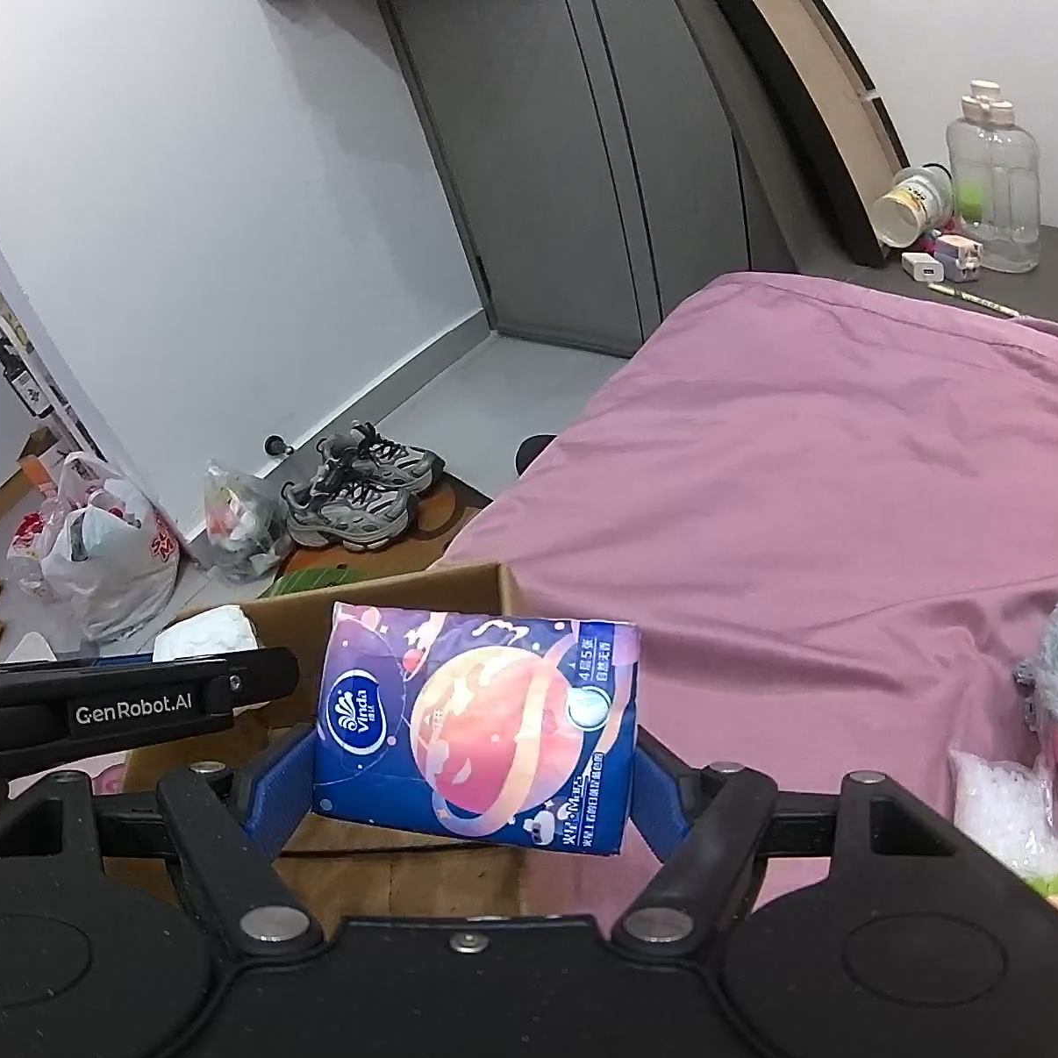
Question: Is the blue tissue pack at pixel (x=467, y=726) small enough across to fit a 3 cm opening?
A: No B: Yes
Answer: A: No

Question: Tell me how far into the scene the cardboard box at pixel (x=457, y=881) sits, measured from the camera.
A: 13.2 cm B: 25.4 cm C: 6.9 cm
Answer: B: 25.4 cm

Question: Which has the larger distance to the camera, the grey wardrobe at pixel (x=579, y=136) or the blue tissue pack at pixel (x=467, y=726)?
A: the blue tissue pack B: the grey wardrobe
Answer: B: the grey wardrobe

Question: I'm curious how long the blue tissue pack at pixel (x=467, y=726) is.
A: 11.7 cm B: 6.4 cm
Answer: B: 6.4 cm

